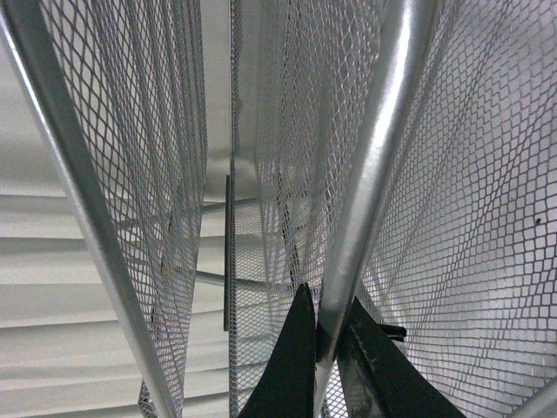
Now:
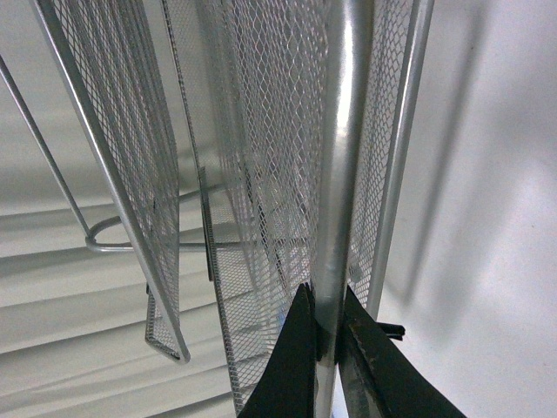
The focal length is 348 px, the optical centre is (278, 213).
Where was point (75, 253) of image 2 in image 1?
[77, 244]
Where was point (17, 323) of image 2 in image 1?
[8, 302]
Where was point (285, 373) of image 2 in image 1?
on the gripper
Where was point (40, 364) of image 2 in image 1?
[28, 344]
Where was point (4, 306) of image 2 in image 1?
out of view
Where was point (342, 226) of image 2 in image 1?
moved
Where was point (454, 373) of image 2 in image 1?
out of view
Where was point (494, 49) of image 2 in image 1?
out of view
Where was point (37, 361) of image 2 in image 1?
[25, 341]
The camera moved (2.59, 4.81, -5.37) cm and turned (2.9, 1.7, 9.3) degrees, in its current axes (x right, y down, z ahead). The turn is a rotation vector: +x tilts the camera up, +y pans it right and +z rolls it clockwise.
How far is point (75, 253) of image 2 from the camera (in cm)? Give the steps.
In image 1: (77, 244)
Lens distortion: small
Corrected for the turn = (77, 244) rotated by (-2.9, -1.7, -9.3) degrees = (71, 296)
Parallax in y = 296 − 253 = 43 px
Pixels from centre = 296 − 213 = 83 px
Depth = (focal length × move down − pixels from centre × move ahead) / parallax = (348 × 4.81 − 83 × (-5.37)) / 43 = (1673.88 − (-445.71)) / 43 = 2119.59 / 43 = 49.3 cm
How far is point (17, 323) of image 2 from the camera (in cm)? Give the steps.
In image 1: (8, 302)
Lens distortion: small
Corrected for the turn = (8, 302) rotated by (-2.9, -1.7, -9.3) degrees = (6, 369)
Parallax in y = 369 − 323 = 46 px
Pixels from centre = 369 − 213 = 156 px
Depth = (focal length × move down − pixels from centre × move ahead) / parallax = (348 × 4.81 − 156 × (-5.37)) / 46 = (1673.88 − (-837.72)) / 46 = 2511.6 / 46 = 54.6 cm
